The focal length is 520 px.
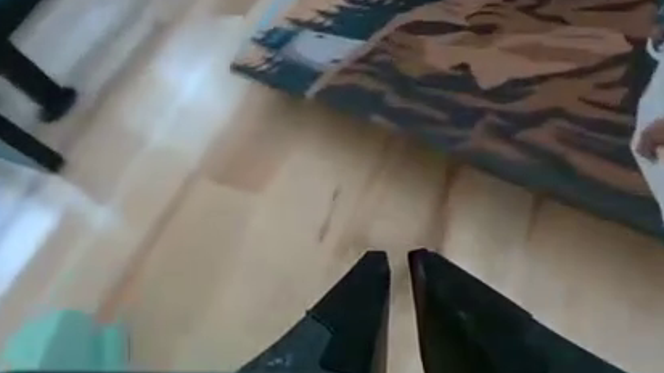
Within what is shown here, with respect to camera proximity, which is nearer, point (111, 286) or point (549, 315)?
point (549, 315)

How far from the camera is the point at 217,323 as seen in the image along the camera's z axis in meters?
0.203

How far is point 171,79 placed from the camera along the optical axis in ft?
1.045

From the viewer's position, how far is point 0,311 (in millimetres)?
266

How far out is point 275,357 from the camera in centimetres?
6.4

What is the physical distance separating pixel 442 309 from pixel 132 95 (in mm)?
292

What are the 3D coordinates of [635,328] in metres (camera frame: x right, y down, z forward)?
(0.085, 0.040, 0.140)

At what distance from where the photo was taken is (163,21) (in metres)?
0.364

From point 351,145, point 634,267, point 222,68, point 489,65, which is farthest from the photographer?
point 222,68

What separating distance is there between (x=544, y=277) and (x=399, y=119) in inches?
2.89

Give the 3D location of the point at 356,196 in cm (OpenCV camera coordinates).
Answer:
(1.0, 0.4, 20.8)

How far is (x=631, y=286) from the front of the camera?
0.482ft

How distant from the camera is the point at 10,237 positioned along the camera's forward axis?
0.299 meters

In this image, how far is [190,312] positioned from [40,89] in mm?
208

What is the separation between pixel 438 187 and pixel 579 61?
64 millimetres

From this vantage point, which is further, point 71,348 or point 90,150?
point 90,150

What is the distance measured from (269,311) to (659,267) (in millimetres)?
131

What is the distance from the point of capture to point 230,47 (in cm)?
30.9

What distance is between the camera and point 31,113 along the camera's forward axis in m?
0.372

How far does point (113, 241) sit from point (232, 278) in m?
0.082

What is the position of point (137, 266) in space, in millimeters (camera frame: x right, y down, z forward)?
(-89, 37, 241)

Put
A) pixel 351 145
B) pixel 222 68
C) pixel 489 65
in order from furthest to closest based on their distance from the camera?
pixel 222 68
pixel 351 145
pixel 489 65

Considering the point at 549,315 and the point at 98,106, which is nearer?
the point at 549,315
